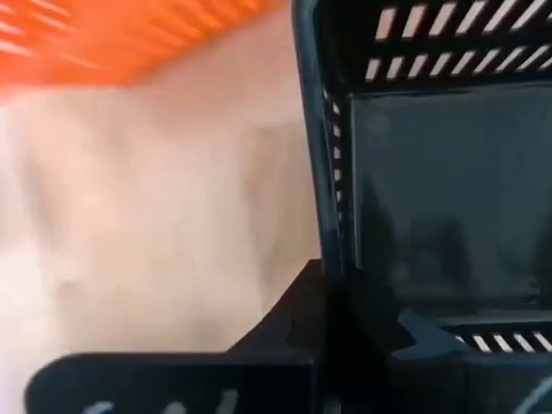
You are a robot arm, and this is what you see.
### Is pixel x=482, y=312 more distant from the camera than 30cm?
No

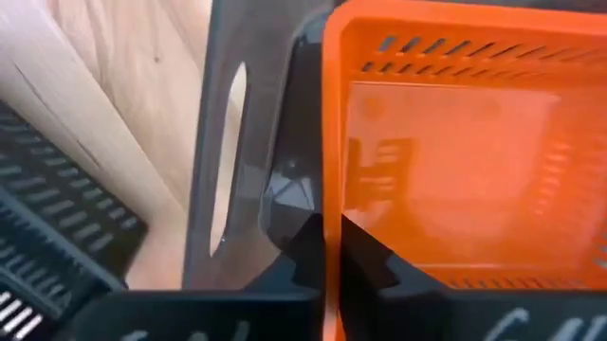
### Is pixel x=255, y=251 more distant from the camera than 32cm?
No

